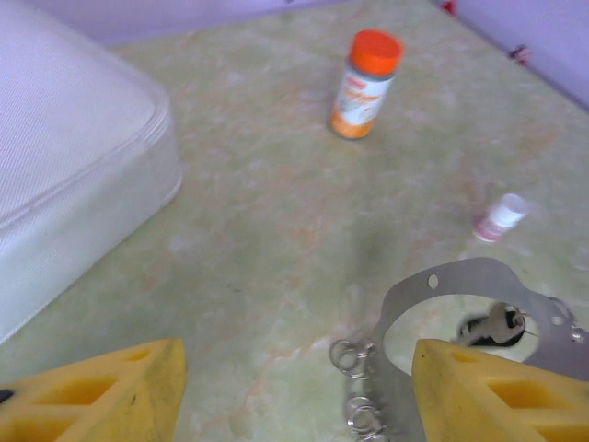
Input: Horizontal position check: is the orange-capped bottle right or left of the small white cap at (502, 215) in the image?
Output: Left.
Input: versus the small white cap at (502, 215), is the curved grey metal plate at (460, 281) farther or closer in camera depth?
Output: Closer.
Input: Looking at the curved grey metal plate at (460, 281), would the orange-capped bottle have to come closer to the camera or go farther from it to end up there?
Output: Closer.
